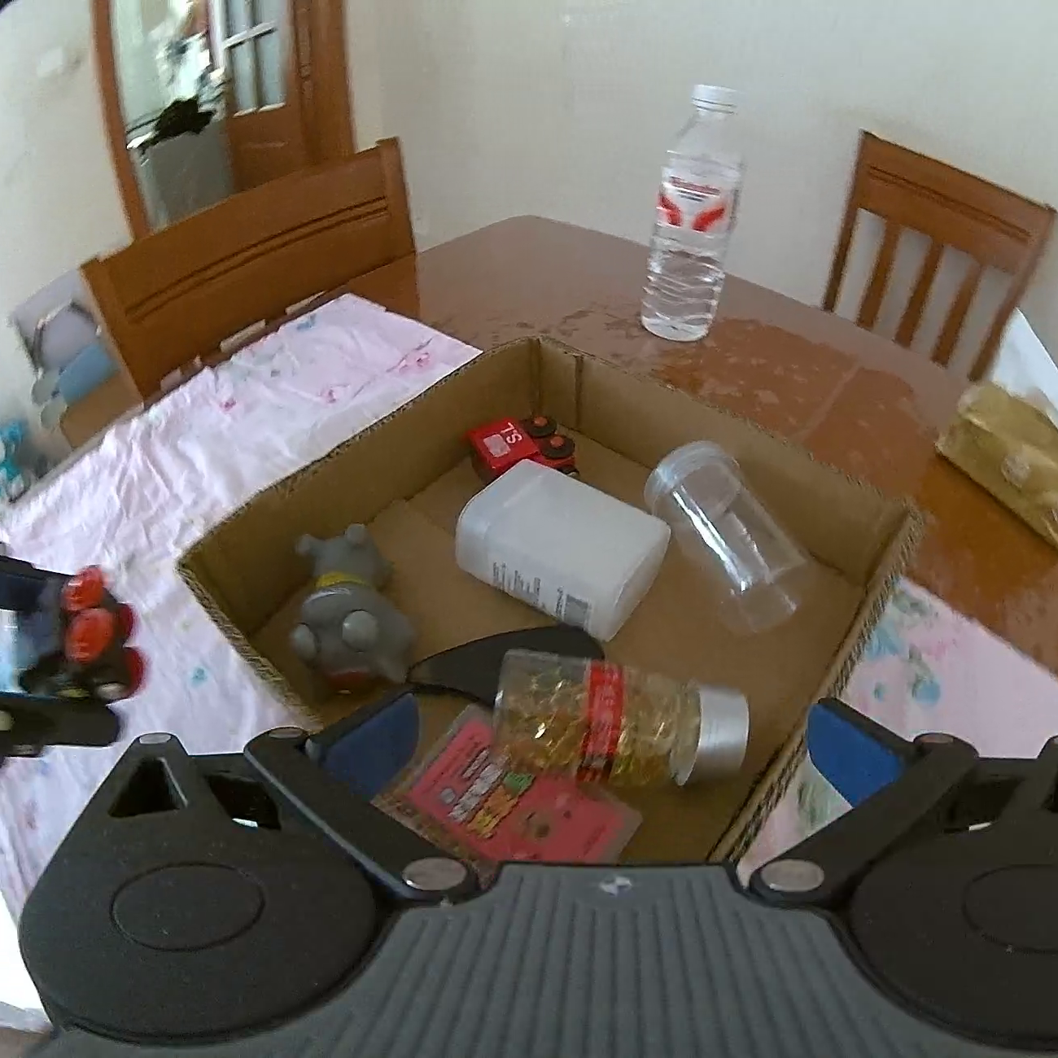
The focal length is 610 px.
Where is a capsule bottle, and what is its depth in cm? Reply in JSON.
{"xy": [622, 723], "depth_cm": 20.4}
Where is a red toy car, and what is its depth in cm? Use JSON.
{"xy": [519, 443], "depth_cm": 32.9}
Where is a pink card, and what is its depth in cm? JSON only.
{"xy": [506, 802], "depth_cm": 22.2}
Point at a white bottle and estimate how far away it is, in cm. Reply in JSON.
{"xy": [563, 553], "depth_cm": 26.4}
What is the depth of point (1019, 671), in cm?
29.7
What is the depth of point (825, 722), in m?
0.120
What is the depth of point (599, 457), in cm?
37.1
